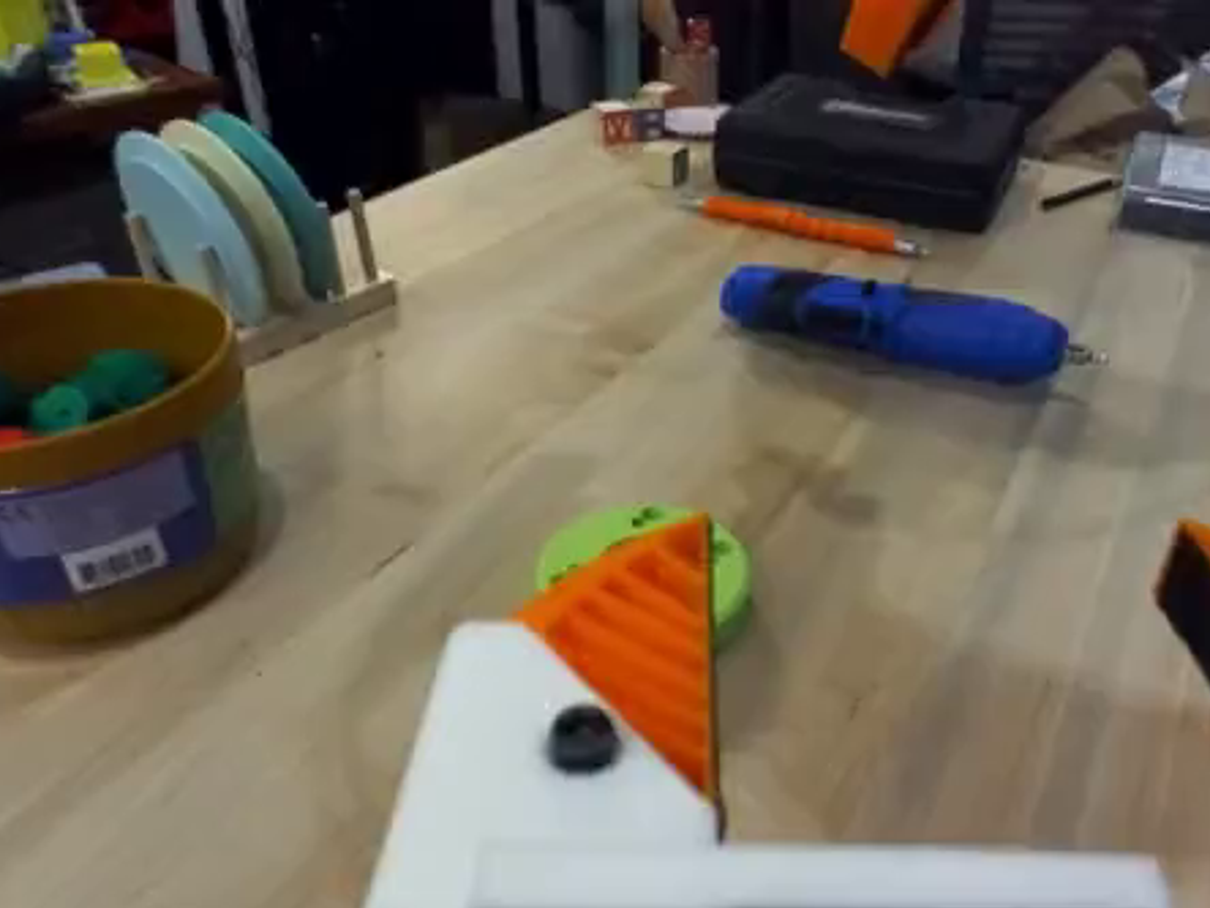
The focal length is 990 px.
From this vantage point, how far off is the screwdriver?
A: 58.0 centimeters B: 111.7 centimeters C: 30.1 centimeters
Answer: A
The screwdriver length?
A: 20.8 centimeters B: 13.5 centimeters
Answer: A
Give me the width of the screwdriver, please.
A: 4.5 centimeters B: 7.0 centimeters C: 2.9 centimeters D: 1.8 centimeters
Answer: A
